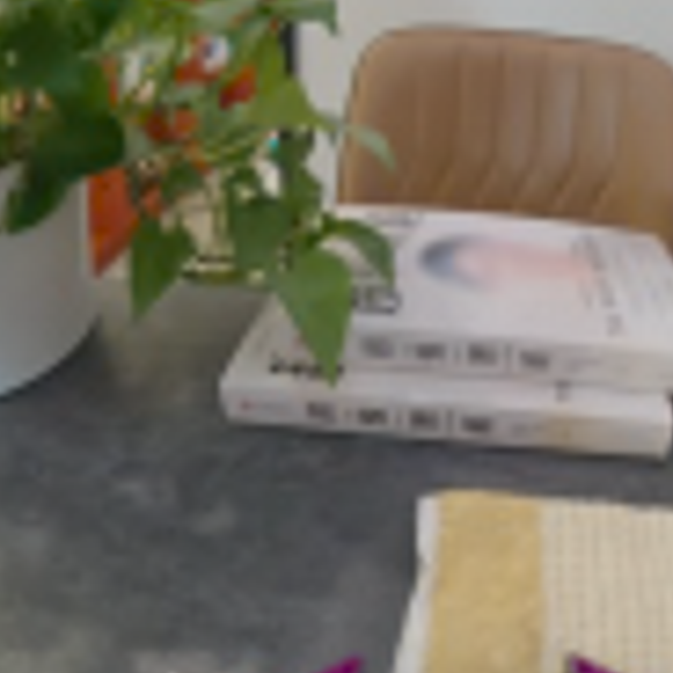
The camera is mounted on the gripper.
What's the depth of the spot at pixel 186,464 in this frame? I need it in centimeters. The spot at pixel 186,464 appears at a camera distance of 28.9 centimeters.
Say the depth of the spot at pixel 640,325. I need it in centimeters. Measured from the camera, the spot at pixel 640,325 is 27.9 centimeters away.
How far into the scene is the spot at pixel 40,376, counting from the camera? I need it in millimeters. In this image, the depth of the spot at pixel 40,376 is roughly 363 millimeters.
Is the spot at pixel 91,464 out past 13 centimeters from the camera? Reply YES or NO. YES
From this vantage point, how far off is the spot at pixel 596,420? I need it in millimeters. The distance from the camera to the spot at pixel 596,420 is 265 millimeters.
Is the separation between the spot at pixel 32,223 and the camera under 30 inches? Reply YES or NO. YES
